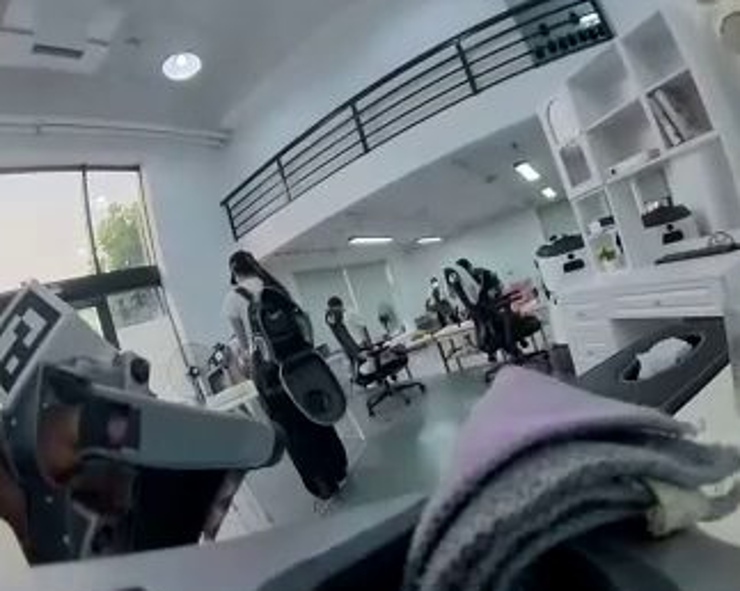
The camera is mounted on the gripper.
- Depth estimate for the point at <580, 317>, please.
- 156.0cm
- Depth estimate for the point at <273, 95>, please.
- 483.4cm
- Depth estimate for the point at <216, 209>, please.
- 560.3cm
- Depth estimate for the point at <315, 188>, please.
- 458.2cm
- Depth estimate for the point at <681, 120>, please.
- 101.9cm
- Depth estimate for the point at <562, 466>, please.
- 6.1cm
